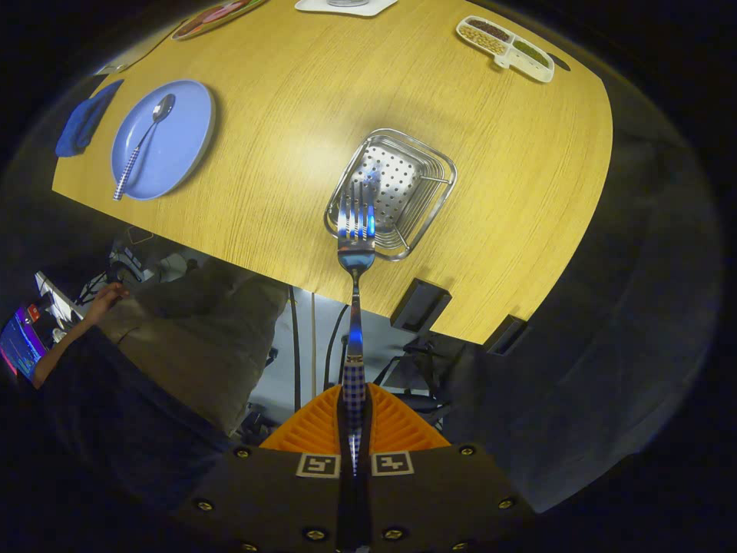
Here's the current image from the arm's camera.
Work out how far the worktop at pixel <273, 154> is from the camera's viewpoint. [millimeters]
Answer:
242 mm.
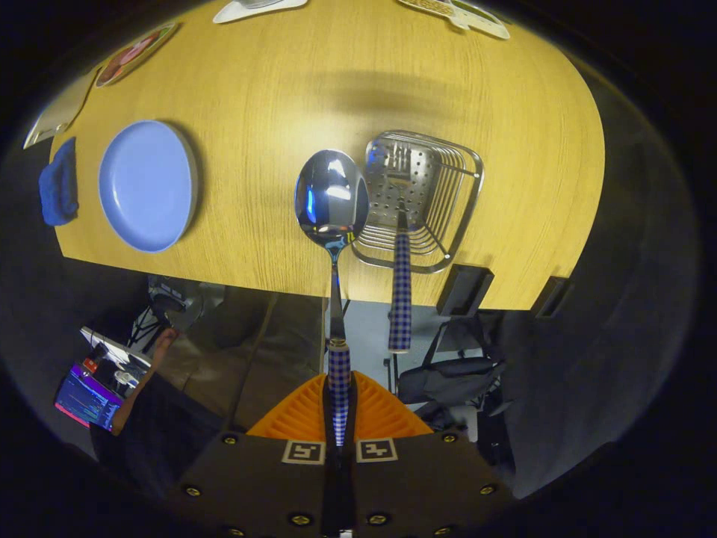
Work out how far the dark bag at pixel <448, 374> is from the camera's viewpoint. [millimeters]
Answer:
939 mm.
